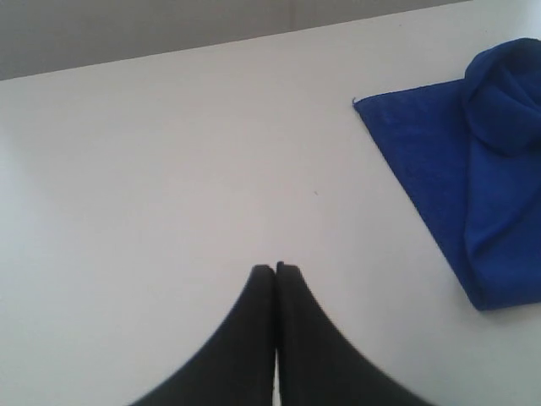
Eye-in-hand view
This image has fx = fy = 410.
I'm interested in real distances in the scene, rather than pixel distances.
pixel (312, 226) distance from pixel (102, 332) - 20.5 centimetres
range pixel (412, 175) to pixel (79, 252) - 34.2 centimetres
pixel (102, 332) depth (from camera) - 34.2 centimetres
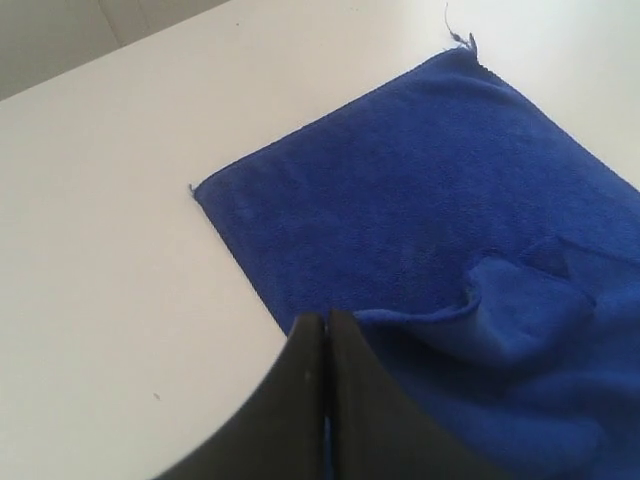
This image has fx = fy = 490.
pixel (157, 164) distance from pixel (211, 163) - 4.7 centimetres
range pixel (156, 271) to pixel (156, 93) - 19.3 centimetres
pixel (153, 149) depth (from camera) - 43.5 centimetres
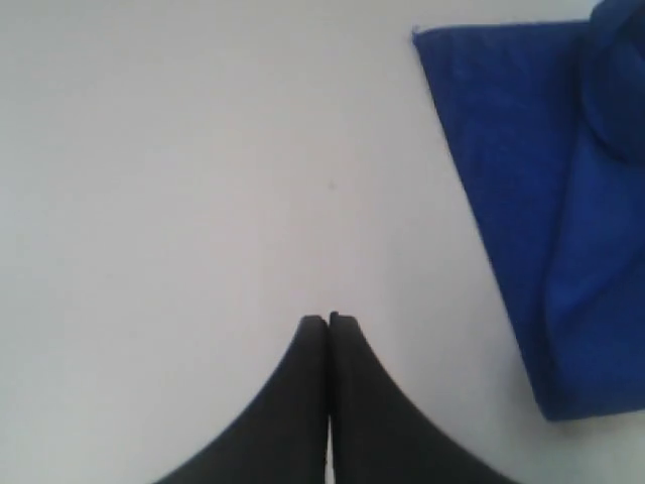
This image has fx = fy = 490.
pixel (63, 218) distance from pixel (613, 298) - 32.5 centimetres
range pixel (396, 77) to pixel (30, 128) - 25.5 centimetres
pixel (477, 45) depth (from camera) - 39.5 centimetres
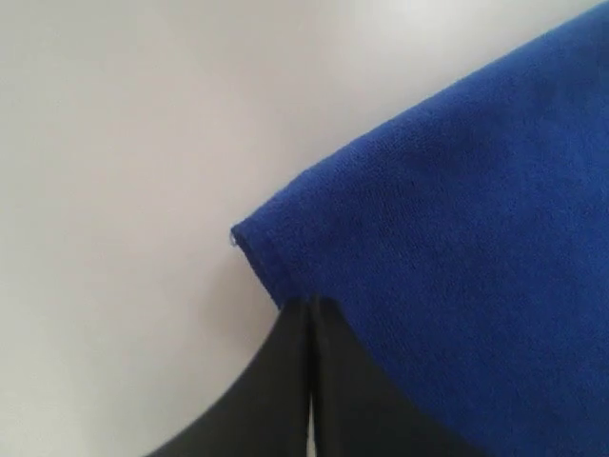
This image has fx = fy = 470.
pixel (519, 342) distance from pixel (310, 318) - 8.5 centimetres
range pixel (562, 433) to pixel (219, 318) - 11.2 centimetres
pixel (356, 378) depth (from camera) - 7.9 centimetres
